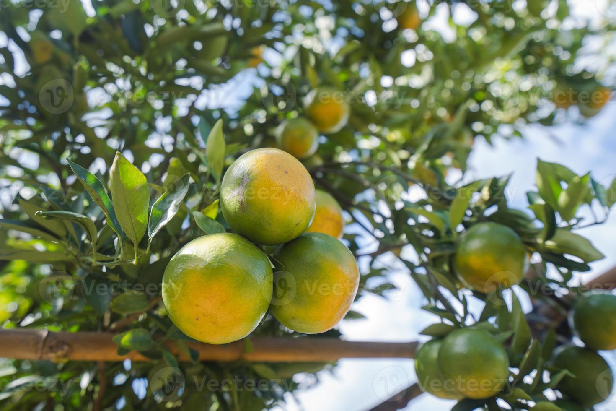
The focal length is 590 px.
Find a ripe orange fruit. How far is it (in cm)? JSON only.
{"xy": [217, 288], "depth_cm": 33.5}
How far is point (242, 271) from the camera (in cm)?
34.1
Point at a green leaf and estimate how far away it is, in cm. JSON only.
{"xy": [130, 197], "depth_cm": 34.3}
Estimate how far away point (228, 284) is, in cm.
33.6
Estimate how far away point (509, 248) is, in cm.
49.4
